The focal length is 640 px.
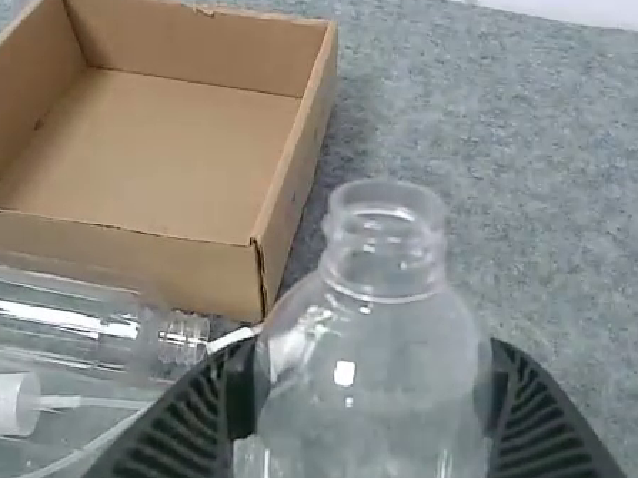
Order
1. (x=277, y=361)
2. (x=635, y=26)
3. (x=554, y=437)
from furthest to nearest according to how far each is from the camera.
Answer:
(x=635, y=26)
(x=277, y=361)
(x=554, y=437)

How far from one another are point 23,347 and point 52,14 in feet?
0.602

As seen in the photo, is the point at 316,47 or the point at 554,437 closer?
the point at 554,437

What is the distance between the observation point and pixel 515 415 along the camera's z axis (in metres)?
0.101

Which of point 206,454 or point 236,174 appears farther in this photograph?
point 236,174

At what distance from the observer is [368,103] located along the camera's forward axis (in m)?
0.373

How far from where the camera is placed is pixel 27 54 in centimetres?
33.4

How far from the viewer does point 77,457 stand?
0.782 ft

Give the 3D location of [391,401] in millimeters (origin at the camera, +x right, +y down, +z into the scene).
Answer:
(13, 29, 113)

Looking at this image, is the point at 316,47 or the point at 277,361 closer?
the point at 277,361

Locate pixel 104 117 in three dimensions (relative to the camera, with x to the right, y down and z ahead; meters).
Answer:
(-0.114, -0.065, 0.357)

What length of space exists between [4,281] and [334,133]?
176mm

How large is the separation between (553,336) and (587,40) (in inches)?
9.51

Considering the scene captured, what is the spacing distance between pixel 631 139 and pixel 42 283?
12.18 inches

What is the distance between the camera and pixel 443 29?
42.4 cm

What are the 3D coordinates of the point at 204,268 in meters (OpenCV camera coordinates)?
(-0.043, 0.011, 0.252)

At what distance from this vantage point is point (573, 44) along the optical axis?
0.414 metres

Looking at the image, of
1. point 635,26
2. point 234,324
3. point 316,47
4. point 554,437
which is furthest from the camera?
point 635,26

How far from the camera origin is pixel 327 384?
11.6 cm

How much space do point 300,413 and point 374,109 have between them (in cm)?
27.5

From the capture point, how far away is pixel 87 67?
38.5cm

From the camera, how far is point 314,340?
118 millimetres

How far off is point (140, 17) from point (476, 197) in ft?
0.664
